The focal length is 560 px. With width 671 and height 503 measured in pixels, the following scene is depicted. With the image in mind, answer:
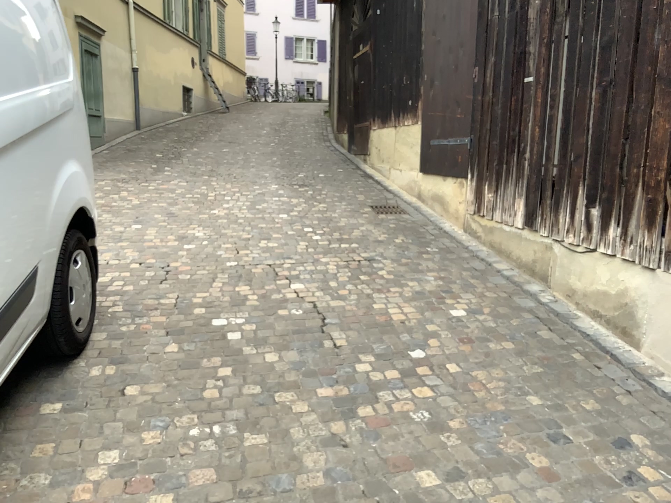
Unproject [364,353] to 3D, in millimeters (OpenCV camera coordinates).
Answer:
(194, 576, 3172)

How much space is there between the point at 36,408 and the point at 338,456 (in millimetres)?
1388

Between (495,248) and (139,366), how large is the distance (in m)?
3.27

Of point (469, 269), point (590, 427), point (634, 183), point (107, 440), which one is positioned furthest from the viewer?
point (469, 269)

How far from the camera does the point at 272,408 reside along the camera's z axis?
8.58 feet

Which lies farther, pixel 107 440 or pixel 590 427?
pixel 590 427

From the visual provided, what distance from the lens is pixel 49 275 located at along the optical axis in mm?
2484

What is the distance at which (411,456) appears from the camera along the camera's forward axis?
230 cm

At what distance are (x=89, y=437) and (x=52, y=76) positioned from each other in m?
1.70

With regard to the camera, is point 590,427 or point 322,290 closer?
point 590,427

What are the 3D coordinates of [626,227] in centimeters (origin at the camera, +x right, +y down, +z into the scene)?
(171, -14, 323)

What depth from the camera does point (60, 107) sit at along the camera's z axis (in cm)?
265

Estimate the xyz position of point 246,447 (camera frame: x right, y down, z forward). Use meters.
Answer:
(-0.35, 0.81, 2.32)

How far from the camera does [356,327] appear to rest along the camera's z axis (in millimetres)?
3506

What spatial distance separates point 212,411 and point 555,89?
10.4 ft

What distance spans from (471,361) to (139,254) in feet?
9.59

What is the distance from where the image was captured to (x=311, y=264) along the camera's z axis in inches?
183

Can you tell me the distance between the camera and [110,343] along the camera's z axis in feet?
10.4

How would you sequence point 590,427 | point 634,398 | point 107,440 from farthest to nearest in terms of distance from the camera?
point 634,398
point 590,427
point 107,440

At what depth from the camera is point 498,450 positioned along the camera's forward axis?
2.34m

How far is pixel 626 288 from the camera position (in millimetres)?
3264

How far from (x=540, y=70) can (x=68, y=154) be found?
330 cm

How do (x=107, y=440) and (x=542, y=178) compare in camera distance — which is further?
(x=542, y=178)
